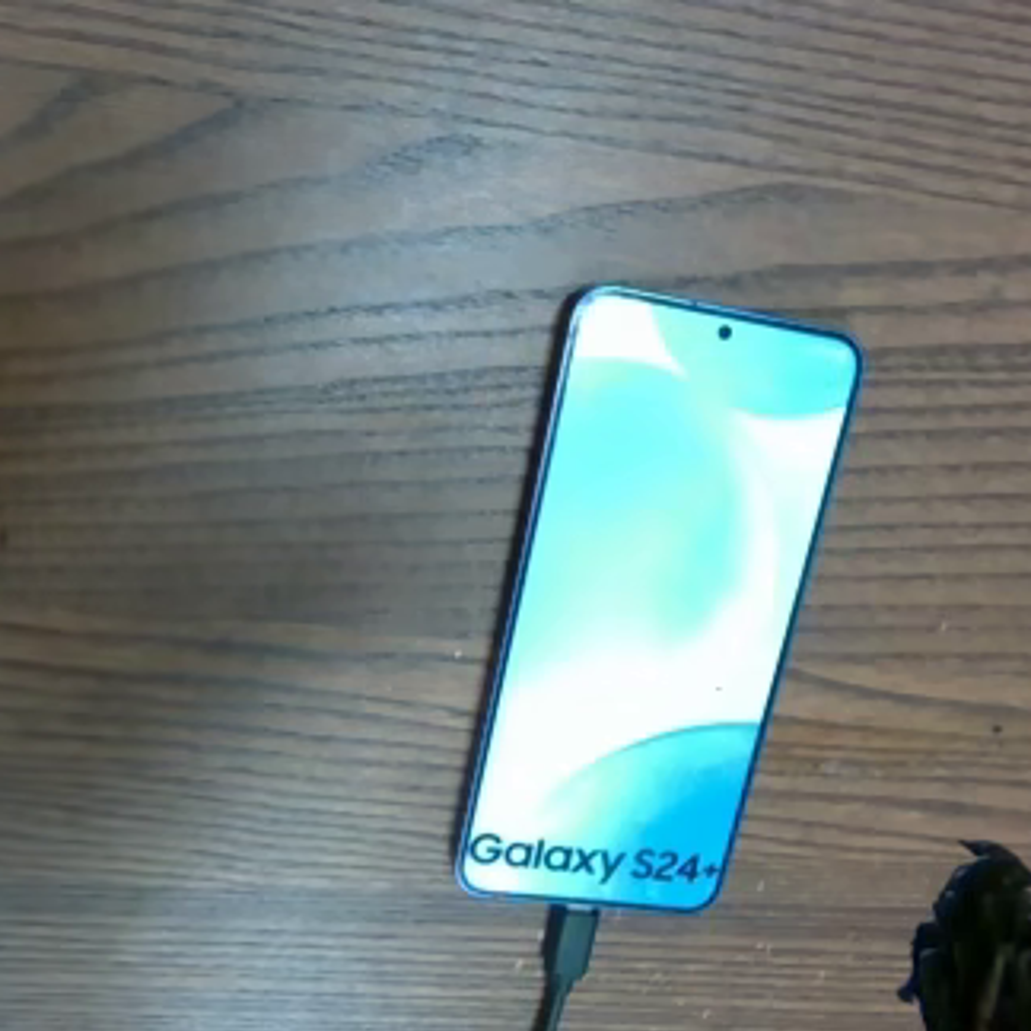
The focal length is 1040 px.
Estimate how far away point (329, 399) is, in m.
0.245
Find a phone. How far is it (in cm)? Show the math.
Pixel: (701, 396)
Edges: (593, 905), (721, 311)
Size in pixels = √((721 − 593)² + (905 − 311)²) = 608 px
True size ≈ 15.6 cm
Depth = focal length × true size / size in pixels = 1040 × 15.6 / 608 = 26.7 cm
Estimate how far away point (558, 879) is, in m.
0.275
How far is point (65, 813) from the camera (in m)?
0.261
